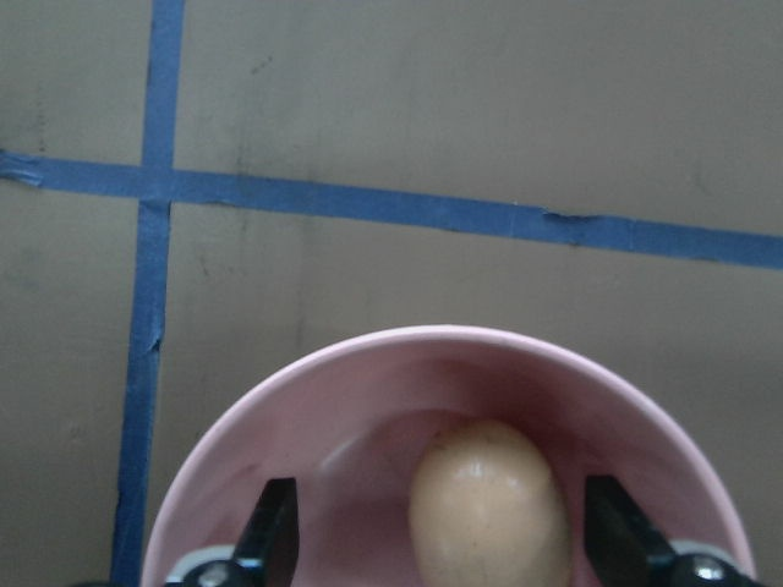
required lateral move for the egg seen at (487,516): right
